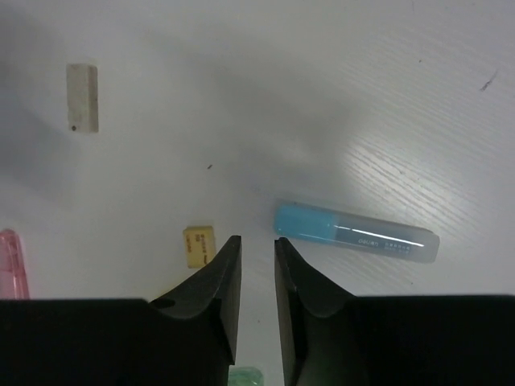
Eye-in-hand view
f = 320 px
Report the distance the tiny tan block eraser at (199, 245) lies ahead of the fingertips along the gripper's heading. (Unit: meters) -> 0.057 m
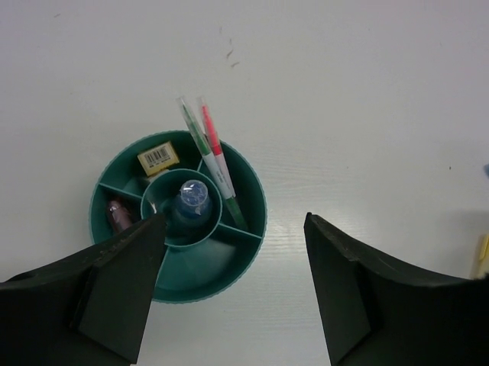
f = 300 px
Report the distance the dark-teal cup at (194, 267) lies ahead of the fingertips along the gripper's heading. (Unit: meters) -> 0.055 m
